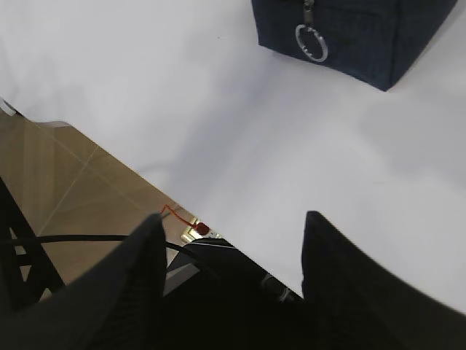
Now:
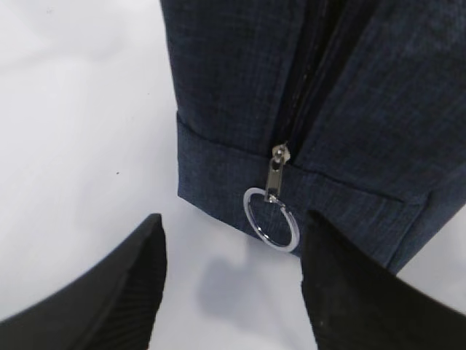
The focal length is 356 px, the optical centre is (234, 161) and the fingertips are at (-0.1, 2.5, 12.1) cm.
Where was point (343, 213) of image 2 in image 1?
[351, 29]
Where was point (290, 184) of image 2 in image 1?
[317, 17]
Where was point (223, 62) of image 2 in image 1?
out of view
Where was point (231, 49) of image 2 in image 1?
out of view
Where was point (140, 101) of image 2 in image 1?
out of view
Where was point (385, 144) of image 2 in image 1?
out of view
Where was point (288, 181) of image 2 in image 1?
[316, 16]
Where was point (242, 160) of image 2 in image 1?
[289, 8]
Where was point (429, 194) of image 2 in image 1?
[395, 9]
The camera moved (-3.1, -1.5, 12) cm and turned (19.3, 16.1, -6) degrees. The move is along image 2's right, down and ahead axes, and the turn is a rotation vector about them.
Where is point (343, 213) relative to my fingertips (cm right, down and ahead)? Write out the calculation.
In image 1: (351, 29)
Lens distortion: small
With the camera's turn undone = (351, 29) rotated by (-19.3, -16.1, 6) degrees = (249, 165)
Parallax in x = 249 − 343 = -94 px
Pixels from centre = 249 − 234 = 15 px
Depth = (focal length × move right − pixels from centre × move ahead) / parallax = (356 × (-3.1) − 15 × 12) / (-94) = (-1103.6 − 180) / (-94) = -1283.6 / (-94) = 13.7 cm
Right of the camera = (x − centre x) × depth / focal length = (343 − 234) × 13.7 / 356 = 4.2 cm
Down from the camera = (y − centre y) × depth / focal length = (213 − 161) × 13.7 / 356 = 2.0 cm
Offset = (right, down, depth) − fingertips = (4.2, 2.0, 13.7) − (-0.1, 2.5, 12.1) = (4.3, -0.5, 1.6) cm
Would the fingertips close on that exact spot? maybe
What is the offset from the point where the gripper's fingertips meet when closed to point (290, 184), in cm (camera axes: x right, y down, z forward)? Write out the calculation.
In image 1: (317, 17)
Lens distortion: small
With the camera's turn undone = (317, 17) rotated by (-19.3, -16.1, 6) degrees = (220, 150)
Parallax in x = 220 − 290 = -70 px
Pixels from centre = 220 − 234 = -14 px
Depth = (focal length × move right − pixels from centre × move ahead) / parallax = (356 × (-3.1) − (-14) × 12) / (-70) = (-1103.6 − (-168)) / (-70) = -935.6 / (-70) = 13.4 cm
Right of the camera = (x − centre x) × depth / focal length = (290 − 234) × 13.4 / 356 = 2.1 cm
Down from the camera = (y − centre y) × depth / focal length = (184 − 161) × 13.4 / 356 = 0.9 cm
Offset = (right, down, depth) − fingertips = (2.1, 0.9, 13.4) − (-0.1, 2.5, 12.1) = (2.2, -1.6, 1.3) cm
Would the fingertips close on that exact spot? no
